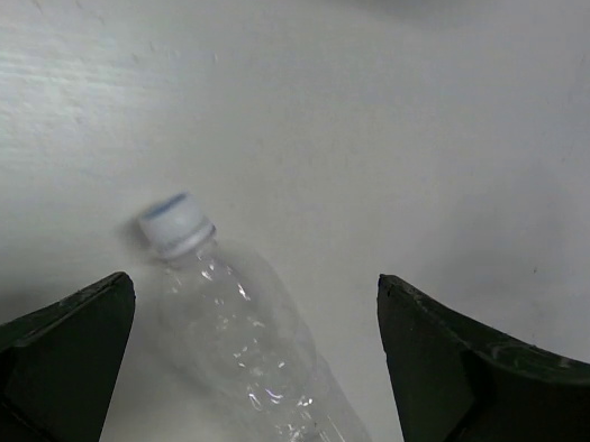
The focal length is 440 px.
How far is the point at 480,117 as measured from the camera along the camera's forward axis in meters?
0.398

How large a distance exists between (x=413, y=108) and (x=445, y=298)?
6.63 inches

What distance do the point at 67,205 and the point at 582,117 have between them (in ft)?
1.738

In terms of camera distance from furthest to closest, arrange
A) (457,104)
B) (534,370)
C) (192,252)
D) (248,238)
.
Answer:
(457,104)
(248,238)
(192,252)
(534,370)

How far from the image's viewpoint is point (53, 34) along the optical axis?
200mm

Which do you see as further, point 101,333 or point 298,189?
point 298,189

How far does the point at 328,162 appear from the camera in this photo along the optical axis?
303 mm

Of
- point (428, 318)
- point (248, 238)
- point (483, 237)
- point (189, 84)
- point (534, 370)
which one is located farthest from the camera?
point (483, 237)

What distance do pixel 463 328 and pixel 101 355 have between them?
0.308 ft

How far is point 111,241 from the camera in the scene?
0.736 feet

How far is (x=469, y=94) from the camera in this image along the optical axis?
38.5cm

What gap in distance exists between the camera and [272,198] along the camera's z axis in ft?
0.917

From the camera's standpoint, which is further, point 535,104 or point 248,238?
point 535,104

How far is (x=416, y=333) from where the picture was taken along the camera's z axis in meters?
0.109

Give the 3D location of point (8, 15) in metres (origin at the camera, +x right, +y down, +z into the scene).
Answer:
(-0.127, -0.092, 0.190)

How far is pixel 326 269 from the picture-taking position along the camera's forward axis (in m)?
0.311

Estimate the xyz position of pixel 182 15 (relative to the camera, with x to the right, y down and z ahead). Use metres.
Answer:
(-0.060, -0.111, 0.236)

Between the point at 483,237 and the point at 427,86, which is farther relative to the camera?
the point at 483,237

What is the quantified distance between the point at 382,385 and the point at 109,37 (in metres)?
0.312

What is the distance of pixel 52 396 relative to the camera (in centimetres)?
9.2

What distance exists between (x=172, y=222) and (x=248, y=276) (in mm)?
81

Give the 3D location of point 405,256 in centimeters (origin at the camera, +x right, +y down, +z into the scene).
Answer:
(8.8, 2.9, 35.8)

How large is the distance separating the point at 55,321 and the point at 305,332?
8.90 inches
